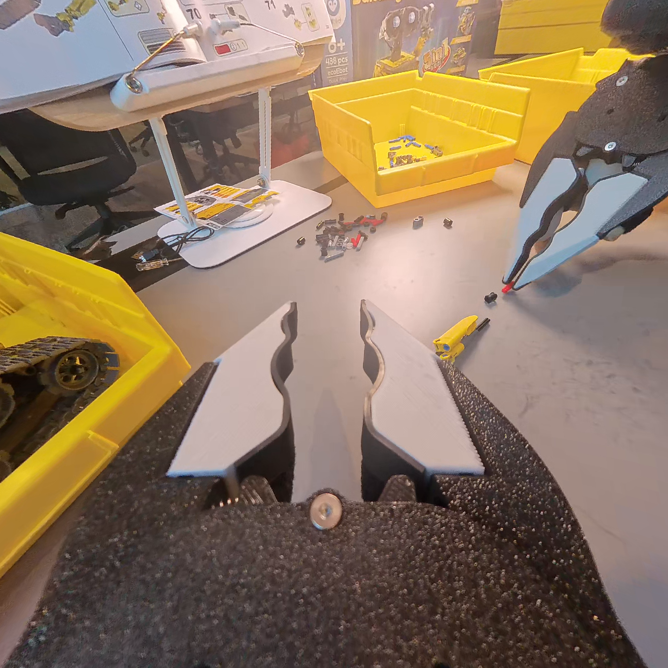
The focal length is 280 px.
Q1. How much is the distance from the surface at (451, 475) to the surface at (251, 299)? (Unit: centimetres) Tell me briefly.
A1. Roughly 26.4 centimeters in a straight line.

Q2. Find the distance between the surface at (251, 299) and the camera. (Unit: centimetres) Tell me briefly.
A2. 29.2 centimeters.

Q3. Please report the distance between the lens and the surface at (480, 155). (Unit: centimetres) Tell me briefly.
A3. About 36.2 centimeters from the camera.

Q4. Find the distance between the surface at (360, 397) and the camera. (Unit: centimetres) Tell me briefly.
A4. 20.6 centimeters, roughly.

